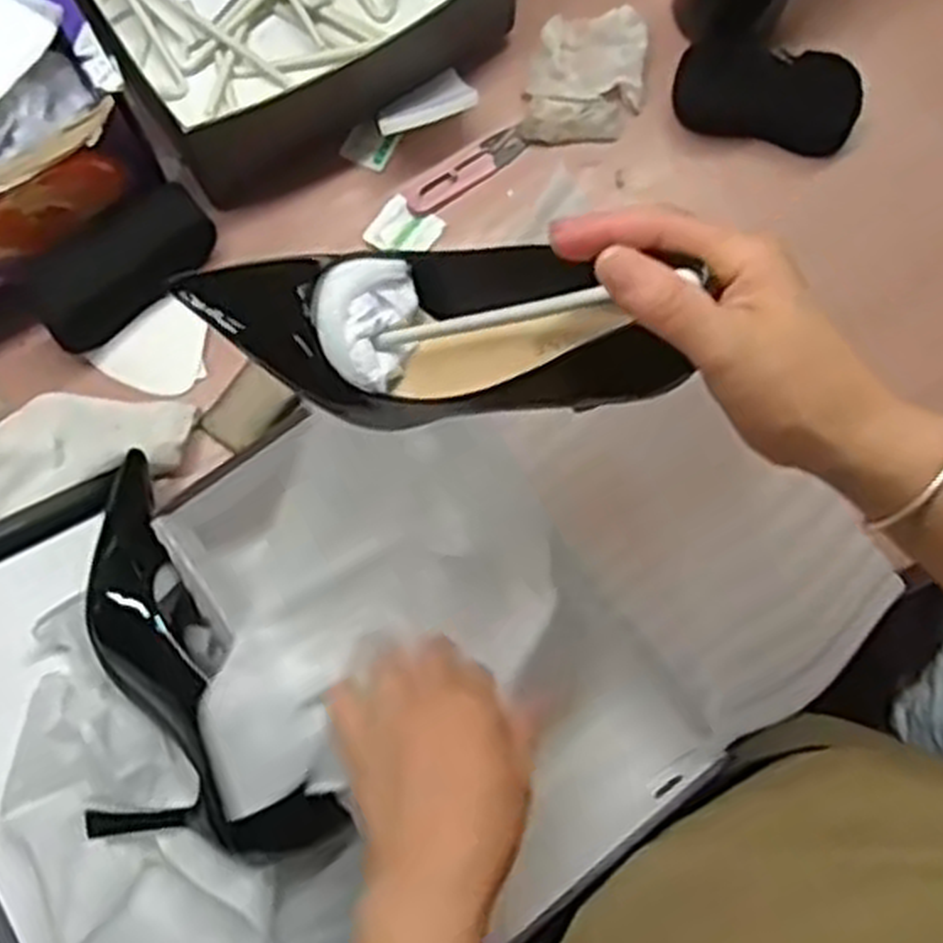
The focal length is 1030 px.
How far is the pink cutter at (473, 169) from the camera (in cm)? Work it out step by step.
Opposite edges: (407, 207), (520, 135)
Actual span across the line of sight ≈ 9.5 cm
Span in pixels = sqrt((520 - 407)^2 + (207 - 135)^2) = 134 px
Depth = focal length * actual span / span in pixels = 1030 * 9.5 / 134 = 73.0 cm
